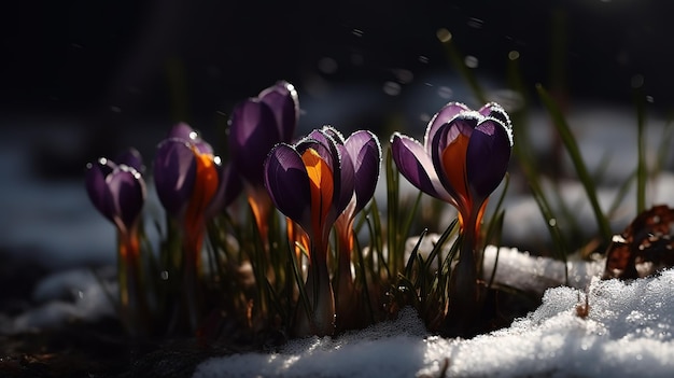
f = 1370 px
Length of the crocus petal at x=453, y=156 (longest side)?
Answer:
It's 0.035 meters long.
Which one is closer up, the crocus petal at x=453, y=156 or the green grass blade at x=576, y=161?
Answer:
Should be the crocus petal.
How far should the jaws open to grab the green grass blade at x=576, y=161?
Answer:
0.005 meters wide.
